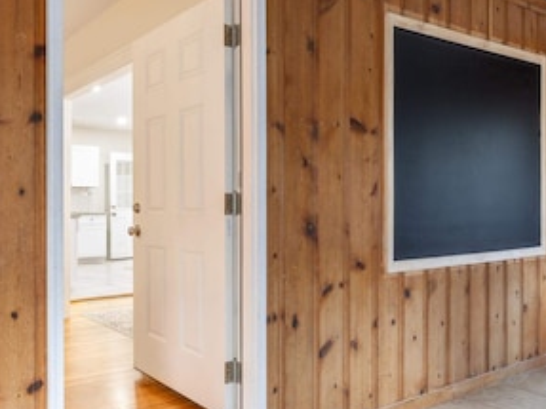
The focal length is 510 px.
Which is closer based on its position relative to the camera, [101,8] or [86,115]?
[101,8]

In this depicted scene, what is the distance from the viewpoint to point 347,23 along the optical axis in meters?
2.79

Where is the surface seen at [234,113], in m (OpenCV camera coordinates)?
(-0.20, -0.43, 2.43)

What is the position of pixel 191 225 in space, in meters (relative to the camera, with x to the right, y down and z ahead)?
(-0.45, 0.11, 2.70)

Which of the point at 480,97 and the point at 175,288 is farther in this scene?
the point at 480,97

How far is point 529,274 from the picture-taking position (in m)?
4.11

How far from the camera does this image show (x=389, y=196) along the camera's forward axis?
3.01m

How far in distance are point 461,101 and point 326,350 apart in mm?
1771

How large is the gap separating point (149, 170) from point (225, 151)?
0.81 m

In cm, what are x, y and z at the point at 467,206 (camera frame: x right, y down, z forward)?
(111, 2, 350)

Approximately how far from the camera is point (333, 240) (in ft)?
8.90

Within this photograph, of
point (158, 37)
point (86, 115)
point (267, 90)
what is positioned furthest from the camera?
point (86, 115)

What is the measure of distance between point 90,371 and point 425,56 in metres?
2.80

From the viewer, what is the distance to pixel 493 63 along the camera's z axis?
3710 mm

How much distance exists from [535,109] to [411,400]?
2.23 metres

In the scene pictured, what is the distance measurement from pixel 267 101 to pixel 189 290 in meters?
1.06

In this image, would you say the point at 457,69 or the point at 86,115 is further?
the point at 86,115

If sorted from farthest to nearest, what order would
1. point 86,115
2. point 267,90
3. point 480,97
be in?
point 86,115 → point 480,97 → point 267,90

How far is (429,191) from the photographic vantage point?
325 cm

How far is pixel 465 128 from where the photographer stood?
3.48 meters

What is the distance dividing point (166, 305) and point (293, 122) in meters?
1.26

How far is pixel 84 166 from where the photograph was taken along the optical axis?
886cm

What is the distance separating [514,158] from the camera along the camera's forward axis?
3902mm
